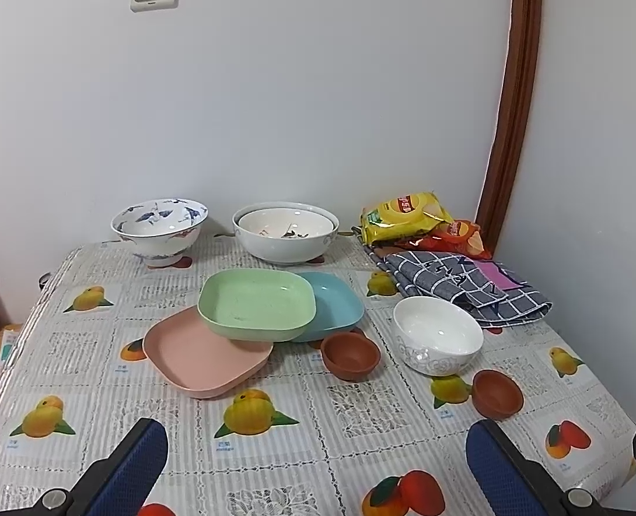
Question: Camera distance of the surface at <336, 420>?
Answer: Depth: 0.347m.

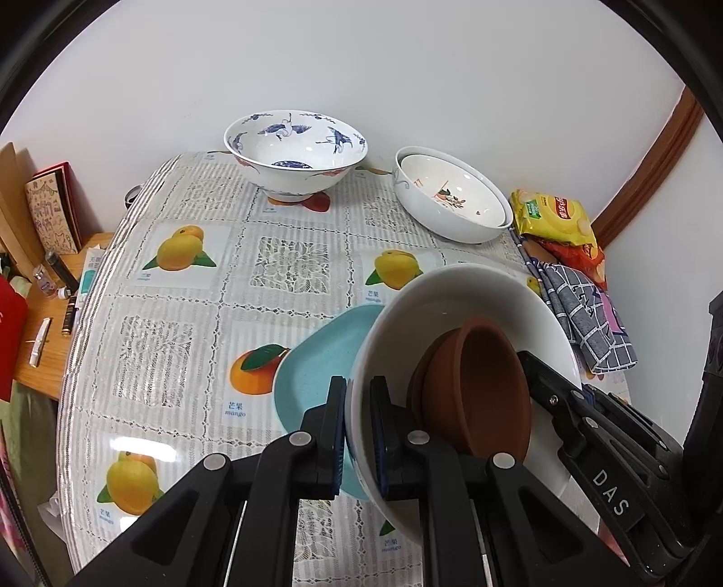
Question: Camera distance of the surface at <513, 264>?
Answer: Depth: 0.398m.

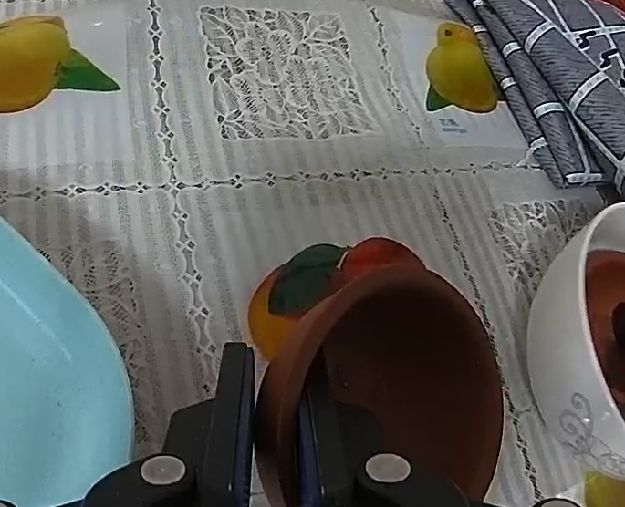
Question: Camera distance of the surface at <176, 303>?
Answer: Depth: 0.195m.

